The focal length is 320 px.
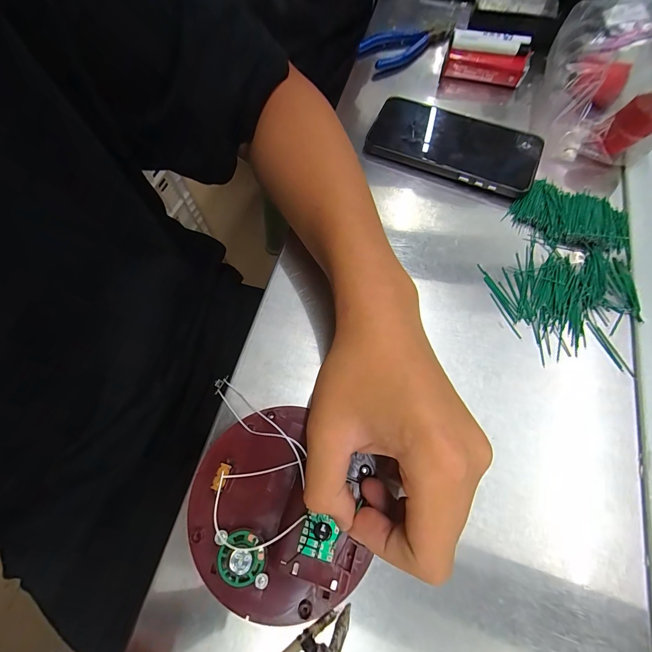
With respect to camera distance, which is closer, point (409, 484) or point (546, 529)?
point (409, 484)

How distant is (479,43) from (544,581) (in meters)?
0.48

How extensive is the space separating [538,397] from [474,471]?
13.2 centimetres

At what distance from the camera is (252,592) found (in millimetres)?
194

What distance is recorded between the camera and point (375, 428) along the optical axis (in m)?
0.16

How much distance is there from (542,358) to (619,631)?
167 millimetres

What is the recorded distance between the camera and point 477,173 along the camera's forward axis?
304mm

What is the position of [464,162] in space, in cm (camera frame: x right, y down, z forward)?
(13.3, -15.7, 31.1)

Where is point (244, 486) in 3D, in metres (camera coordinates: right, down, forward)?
(-0.054, 0.107, 0.214)

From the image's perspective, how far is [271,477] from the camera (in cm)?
21.6

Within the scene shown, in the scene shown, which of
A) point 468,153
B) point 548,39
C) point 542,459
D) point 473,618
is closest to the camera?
point 473,618

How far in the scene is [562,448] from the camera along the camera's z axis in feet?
0.75

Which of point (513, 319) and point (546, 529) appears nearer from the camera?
point (546, 529)

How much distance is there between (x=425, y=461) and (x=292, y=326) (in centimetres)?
15.4

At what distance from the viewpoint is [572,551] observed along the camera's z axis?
0.21 meters

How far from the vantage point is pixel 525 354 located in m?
0.25

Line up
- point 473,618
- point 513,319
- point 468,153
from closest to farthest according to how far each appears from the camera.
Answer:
point 473,618 → point 513,319 → point 468,153

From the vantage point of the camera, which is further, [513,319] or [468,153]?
[468,153]

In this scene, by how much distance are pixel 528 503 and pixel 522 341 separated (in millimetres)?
117

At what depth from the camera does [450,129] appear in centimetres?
33.2

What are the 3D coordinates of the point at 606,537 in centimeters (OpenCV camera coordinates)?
(18.2, 13.7, 21.0)

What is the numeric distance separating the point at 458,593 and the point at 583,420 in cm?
14.7

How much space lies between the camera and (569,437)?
0.23m
